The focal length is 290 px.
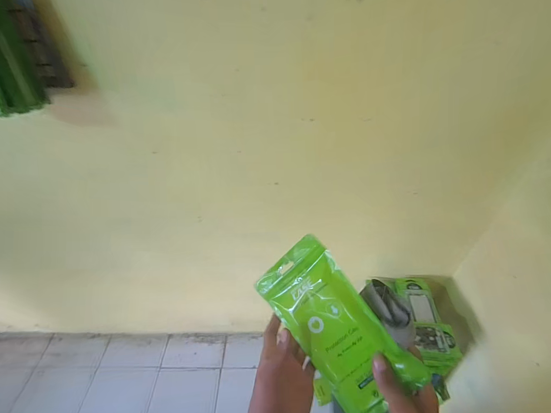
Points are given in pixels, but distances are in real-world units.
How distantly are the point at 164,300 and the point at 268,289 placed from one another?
140.3cm

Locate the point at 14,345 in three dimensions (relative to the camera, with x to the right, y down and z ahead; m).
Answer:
(-1.293, 0.690, 1.482)

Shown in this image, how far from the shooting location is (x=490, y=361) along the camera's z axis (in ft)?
3.241

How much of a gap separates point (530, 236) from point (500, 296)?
0.242 m

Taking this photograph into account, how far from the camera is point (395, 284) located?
1.163 meters

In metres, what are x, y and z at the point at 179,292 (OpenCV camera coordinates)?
(-0.513, 0.466, 1.584)

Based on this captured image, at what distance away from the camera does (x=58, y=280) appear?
61.30 inches

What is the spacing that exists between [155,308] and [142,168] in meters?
0.754

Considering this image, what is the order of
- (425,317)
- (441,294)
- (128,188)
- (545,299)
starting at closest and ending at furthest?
(545,299) < (425,317) < (441,294) < (128,188)

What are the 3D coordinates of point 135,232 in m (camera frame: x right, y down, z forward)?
(-0.721, 0.135, 1.547)

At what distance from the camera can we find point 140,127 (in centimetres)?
118.5

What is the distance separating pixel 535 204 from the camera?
0.813 m

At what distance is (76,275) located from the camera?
157.2cm

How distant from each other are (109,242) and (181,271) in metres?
0.396

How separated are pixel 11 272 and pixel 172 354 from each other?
0.872m

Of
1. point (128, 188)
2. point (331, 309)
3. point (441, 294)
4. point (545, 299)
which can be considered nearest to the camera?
point (331, 309)

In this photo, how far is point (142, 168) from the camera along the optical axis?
140.9cm

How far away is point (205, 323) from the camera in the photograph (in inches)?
61.81

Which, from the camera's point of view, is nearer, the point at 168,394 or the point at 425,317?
the point at 425,317

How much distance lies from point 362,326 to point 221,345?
1.351m

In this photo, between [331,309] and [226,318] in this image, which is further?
[226,318]

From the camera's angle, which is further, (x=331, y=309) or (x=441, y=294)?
(x=441, y=294)

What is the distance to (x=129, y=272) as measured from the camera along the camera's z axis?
5.210ft
